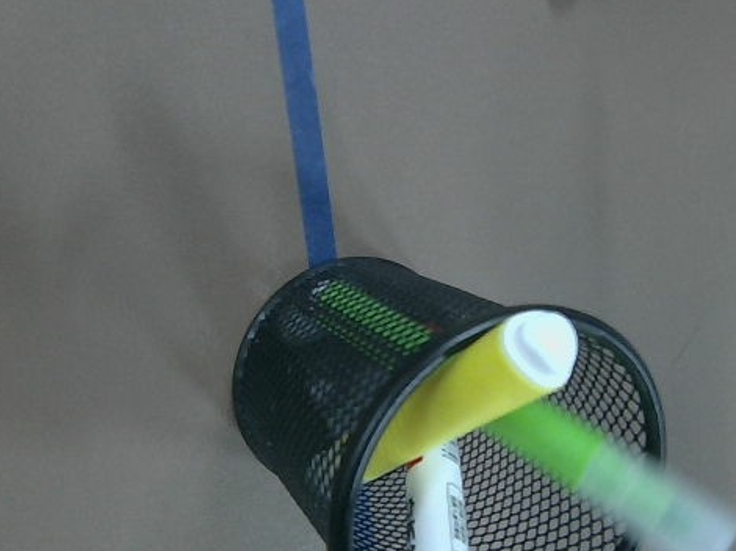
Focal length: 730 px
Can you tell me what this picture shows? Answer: A black mesh holder containing yellow, green and white pens or markers sits on a plain grayish-brown surface with a strip of blue tape.
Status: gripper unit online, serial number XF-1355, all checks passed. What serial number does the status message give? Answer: XF-1355
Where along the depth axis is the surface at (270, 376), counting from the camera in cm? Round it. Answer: Approximately 21 centimetres.
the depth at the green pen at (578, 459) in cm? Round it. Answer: About 17 centimetres.
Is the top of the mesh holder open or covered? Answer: Open
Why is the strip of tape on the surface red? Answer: It's blue, not red.
